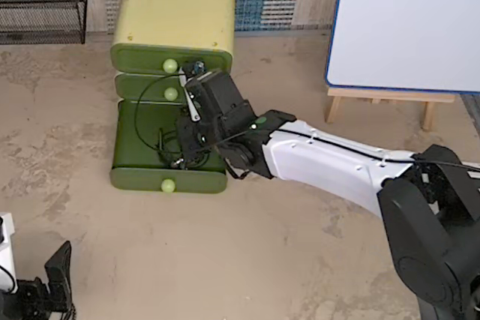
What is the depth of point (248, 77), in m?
1.167
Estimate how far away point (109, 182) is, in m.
0.985
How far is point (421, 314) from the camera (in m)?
0.604
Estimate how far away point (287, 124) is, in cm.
70.2
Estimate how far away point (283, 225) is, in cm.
95.2
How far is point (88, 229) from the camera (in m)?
0.957
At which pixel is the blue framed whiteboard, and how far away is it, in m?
(377, 28), 0.980 m
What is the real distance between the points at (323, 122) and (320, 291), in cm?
32.7
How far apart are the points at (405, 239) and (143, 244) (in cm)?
49.7
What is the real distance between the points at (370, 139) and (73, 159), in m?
0.550
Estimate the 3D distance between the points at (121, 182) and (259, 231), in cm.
24.8
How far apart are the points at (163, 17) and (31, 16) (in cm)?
37.7
